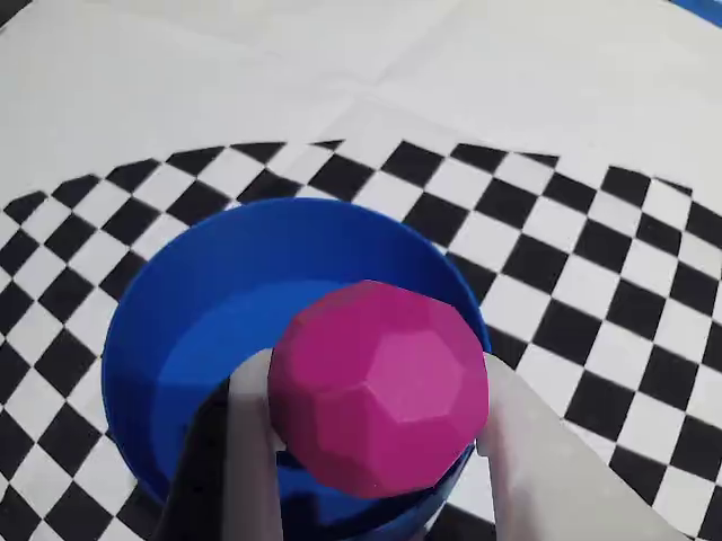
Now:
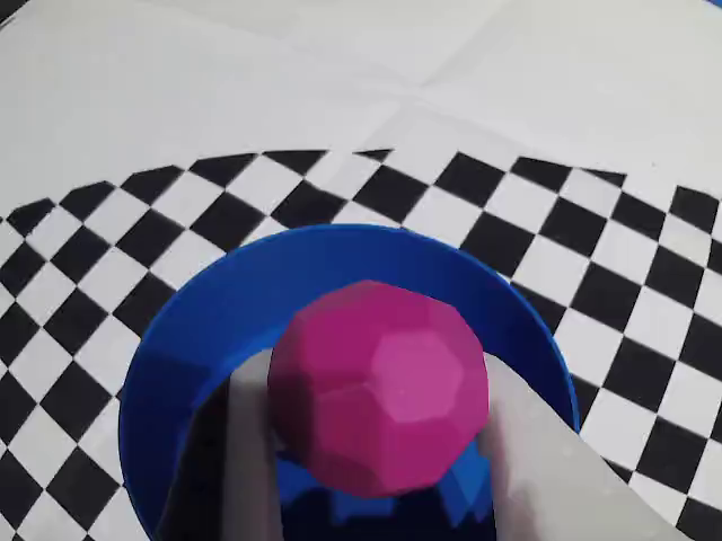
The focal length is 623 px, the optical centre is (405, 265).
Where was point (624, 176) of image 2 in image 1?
[557, 158]
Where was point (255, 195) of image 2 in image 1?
[223, 182]
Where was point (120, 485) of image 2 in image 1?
[102, 435]
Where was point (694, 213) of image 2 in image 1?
[625, 190]
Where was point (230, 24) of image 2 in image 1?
[203, 32]
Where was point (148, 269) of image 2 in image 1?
[130, 248]
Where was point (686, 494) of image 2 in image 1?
[615, 442]
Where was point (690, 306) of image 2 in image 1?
[617, 271]
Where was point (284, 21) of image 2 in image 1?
[252, 29]
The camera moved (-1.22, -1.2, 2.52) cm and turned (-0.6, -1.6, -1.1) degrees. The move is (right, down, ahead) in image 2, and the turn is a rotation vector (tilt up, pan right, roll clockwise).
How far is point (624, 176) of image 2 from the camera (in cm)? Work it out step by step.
Match in image 1: (557, 158)
Lens distortion: too large to triangulate
Depth by eye ~ 22.2 cm
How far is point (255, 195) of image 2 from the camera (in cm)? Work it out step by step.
Match in image 1: (223, 182)
Lens distortion: too large to triangulate
Depth by eye ~ 21.1 cm
